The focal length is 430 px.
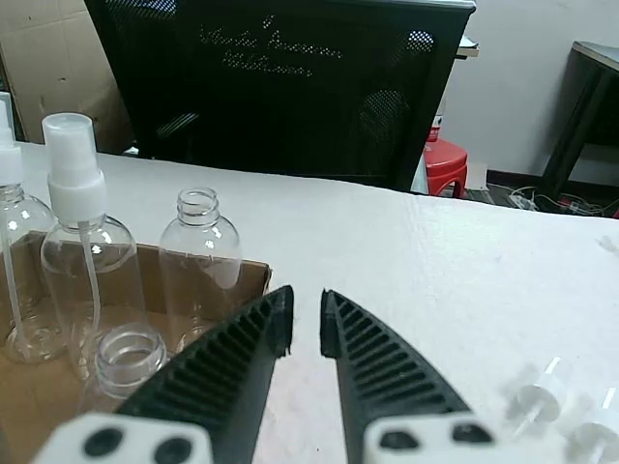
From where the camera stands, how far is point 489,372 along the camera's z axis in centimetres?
30.9

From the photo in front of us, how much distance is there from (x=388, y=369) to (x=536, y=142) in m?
2.507

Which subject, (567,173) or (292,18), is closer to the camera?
(292,18)

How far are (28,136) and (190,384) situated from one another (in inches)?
56.17

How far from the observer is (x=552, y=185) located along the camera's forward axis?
2.305 meters

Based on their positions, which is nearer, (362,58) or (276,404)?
(276,404)

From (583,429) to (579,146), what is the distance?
2264 mm

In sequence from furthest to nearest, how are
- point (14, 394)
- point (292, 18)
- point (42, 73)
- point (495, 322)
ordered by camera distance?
point (42, 73) > point (292, 18) > point (495, 322) > point (14, 394)

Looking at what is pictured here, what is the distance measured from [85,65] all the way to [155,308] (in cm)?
141.4

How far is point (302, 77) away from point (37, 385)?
18.03 inches

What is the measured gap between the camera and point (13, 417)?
0.834ft

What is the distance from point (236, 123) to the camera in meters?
0.647

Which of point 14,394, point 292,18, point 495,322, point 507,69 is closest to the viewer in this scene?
point 14,394

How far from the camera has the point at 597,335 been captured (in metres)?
0.353

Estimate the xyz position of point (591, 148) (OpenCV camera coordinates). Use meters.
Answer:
(1.370, -0.420, 2.186)

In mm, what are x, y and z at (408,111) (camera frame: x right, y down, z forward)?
(123, -162, 587)

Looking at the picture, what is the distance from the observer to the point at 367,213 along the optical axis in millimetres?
483

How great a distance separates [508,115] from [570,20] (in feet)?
1.560

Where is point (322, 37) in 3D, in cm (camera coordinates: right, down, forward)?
(0.7, -24.0, 53.8)

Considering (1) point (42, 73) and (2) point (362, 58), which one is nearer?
(2) point (362, 58)

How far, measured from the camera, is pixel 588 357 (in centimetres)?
33.1

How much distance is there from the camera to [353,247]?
42.4cm

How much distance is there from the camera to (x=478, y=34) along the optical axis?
2.014 meters
